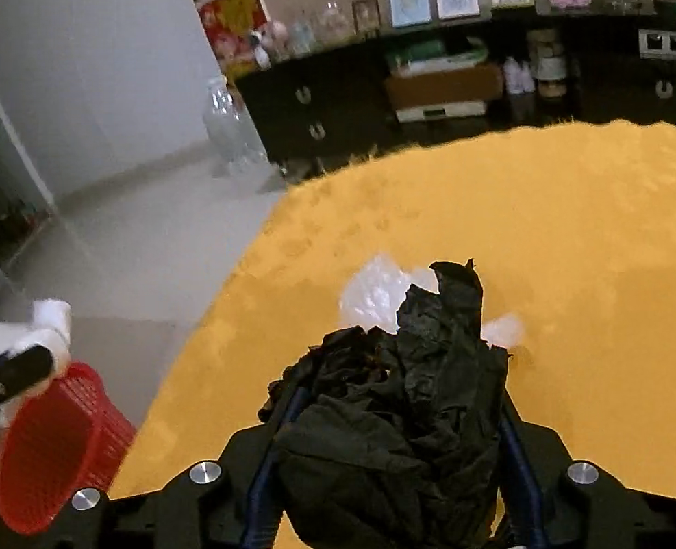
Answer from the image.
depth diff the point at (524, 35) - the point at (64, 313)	87.2 centimetres
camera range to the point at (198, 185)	191.9 centimetres
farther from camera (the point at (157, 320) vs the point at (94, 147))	the point at (94, 147)
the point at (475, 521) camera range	7.7 centimetres
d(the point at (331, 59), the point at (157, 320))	94.5 centimetres
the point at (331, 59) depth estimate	118.7 centimetres
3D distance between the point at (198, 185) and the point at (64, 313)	184.0 centimetres
